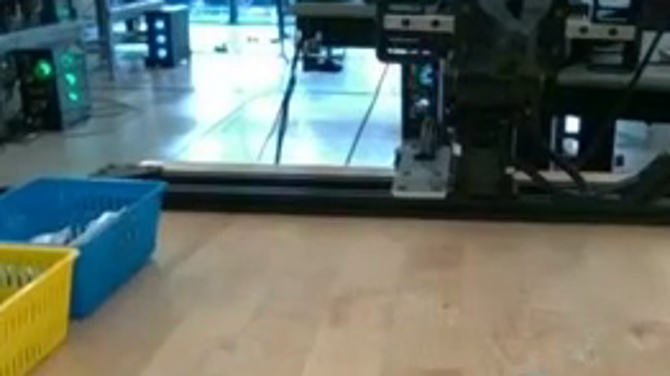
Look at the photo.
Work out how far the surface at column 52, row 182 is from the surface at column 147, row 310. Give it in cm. 16.2 cm.
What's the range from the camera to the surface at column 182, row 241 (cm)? 70.3 cm.
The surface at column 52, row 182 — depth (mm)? 674 mm.
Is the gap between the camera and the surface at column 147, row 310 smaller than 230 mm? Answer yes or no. No.
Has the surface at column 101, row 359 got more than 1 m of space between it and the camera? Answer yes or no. No.
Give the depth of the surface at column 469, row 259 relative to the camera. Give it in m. 0.641 m.
